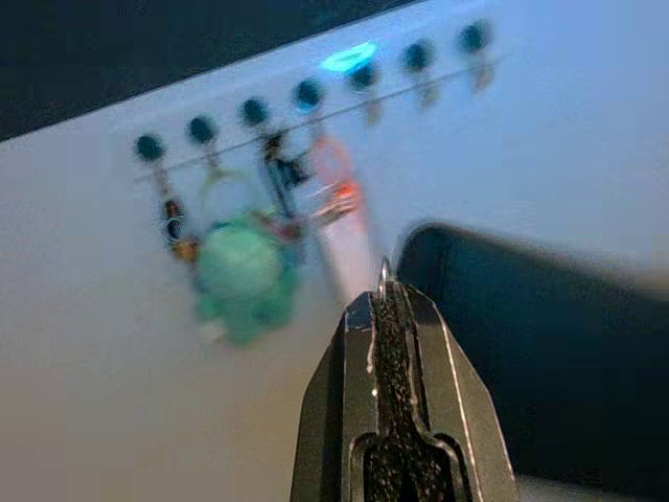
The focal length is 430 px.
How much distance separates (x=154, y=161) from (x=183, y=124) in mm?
36

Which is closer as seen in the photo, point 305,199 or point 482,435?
point 482,435

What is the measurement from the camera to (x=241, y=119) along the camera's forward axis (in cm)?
30.8

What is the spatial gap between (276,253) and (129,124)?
0.144 m

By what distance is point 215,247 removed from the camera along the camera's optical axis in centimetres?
30.8

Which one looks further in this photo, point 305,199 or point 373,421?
point 305,199

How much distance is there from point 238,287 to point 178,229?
6.8 cm

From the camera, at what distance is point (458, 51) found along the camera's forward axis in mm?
301

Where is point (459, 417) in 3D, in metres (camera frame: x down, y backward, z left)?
(0.027, -0.066, -0.019)

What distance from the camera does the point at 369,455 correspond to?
0.213 ft

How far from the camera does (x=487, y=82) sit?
0.309 m

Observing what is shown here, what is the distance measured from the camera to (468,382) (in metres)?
0.072

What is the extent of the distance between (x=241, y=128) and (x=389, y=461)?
285mm

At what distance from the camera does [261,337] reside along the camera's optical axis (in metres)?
0.357

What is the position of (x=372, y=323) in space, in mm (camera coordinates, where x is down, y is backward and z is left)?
(15, -85, -7)

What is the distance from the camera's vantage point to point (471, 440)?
63 mm

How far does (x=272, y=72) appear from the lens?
0.990 ft

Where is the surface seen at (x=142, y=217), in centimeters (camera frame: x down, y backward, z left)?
(-2.5, -32.6, 15.2)

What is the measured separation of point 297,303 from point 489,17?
0.259m
